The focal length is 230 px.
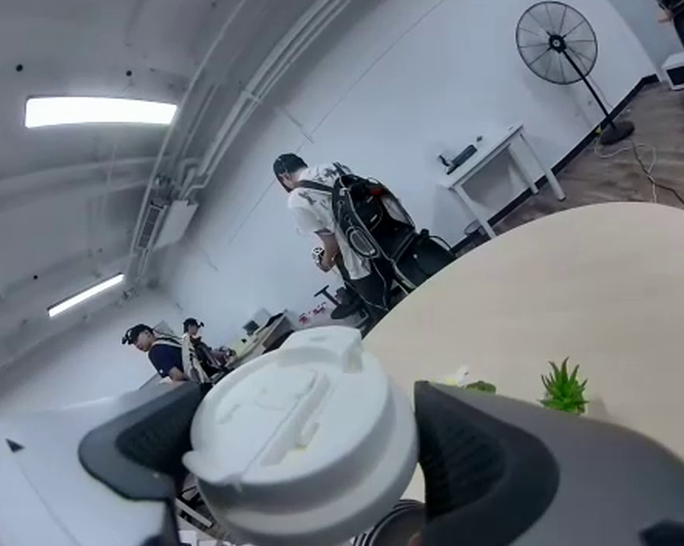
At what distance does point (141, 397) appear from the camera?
5.2 centimetres

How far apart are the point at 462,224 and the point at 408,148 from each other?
95.9 centimetres

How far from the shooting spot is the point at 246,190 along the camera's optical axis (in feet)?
9.205

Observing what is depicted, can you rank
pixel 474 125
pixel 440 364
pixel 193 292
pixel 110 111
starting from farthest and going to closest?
pixel 193 292 → pixel 474 125 → pixel 110 111 → pixel 440 364

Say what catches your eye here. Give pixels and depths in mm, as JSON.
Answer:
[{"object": "lid", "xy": [298, 420], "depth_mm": 64}]

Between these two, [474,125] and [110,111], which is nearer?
[110,111]

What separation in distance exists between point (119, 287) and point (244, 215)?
2918 mm

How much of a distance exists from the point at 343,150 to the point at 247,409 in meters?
2.689

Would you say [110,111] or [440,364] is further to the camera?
[110,111]

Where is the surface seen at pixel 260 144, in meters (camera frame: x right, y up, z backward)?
(-0.962, 1.599, -2.533)

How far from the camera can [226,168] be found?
2750 mm

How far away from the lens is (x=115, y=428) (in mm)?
36

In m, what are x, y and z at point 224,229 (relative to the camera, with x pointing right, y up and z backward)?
(-1.705, 0.655, -3.114)

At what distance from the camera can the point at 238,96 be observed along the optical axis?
2.099 meters

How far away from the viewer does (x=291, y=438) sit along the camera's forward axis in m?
0.060

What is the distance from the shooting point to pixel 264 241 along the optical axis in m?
3.025

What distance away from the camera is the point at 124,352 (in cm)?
289.8

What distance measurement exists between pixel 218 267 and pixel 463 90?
13.014ft
